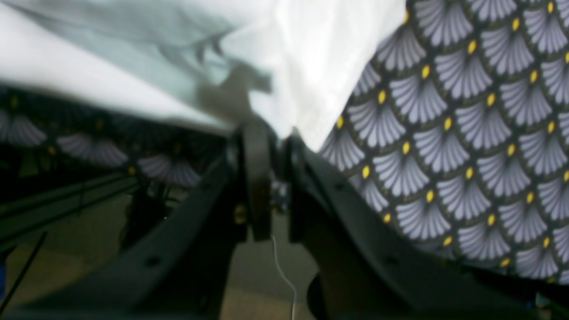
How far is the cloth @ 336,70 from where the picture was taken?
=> The depth is 13 centimeters.
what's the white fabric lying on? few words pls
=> a dark patterned surface
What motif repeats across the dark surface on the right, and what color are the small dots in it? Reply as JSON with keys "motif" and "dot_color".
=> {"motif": "fan or scallop shapes", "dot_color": "yellow"}
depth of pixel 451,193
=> 15 centimeters or so.
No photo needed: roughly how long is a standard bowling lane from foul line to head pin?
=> It's about 18.3 m (60 ft) from the foul line to the head pin.
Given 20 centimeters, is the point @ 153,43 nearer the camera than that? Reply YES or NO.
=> YES.
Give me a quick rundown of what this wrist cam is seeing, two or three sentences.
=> A dark gripper reaches up from the bottom of the frame and its tips are at a crumpled white cloth. The cloth lies over a dark surface with a repeating pattern. Below the edge of that surface there's a blurry, dim area with a thin pale cord or wire.
